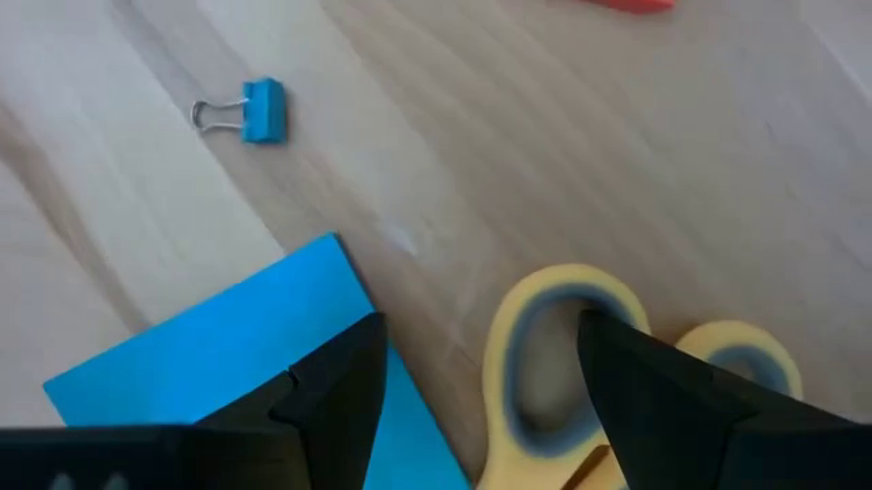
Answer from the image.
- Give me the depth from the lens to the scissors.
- 10.0 cm
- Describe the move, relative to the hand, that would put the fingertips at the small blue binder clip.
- Left: 5.2 cm / up: 4.7 cm / forward: 1.0 cm
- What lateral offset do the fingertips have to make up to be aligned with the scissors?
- Right: 1.2 cm
